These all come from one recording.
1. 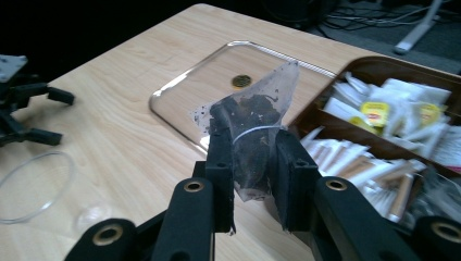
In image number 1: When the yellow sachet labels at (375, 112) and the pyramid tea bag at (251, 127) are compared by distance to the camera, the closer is the pyramid tea bag.
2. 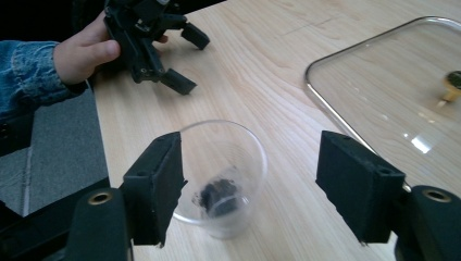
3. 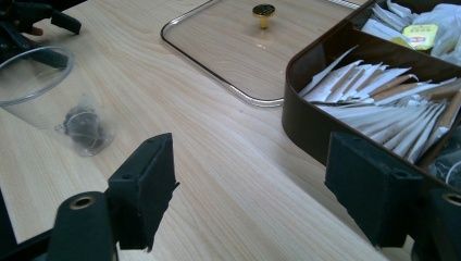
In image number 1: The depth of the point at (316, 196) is 7.1 cm.
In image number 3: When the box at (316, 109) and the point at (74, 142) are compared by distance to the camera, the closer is the box at (316, 109).
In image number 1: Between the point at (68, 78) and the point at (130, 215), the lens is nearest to the point at (130, 215).
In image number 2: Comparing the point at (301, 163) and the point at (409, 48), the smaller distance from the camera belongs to the point at (301, 163).
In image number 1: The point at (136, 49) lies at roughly 53.4 cm from the camera.
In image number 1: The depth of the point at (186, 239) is 5.1 cm.
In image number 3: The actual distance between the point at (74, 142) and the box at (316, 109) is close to 23.3 cm.
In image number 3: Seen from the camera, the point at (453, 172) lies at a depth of 14.7 cm.
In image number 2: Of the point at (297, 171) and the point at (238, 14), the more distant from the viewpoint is the point at (238, 14).
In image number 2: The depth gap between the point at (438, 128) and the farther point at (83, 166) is 85.0 cm.
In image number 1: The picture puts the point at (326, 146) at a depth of 26.9 cm.
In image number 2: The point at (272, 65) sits 32.7 cm from the camera.
